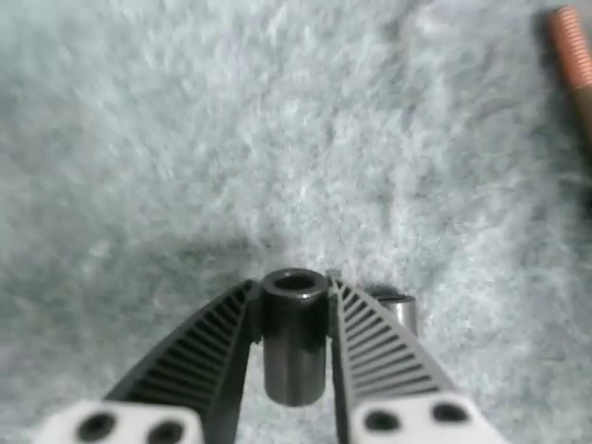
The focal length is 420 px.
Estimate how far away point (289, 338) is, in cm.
11.6
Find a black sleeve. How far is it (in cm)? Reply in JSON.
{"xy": [294, 347], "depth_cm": 11.7}
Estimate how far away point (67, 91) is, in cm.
15.7
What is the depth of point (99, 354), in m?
0.158
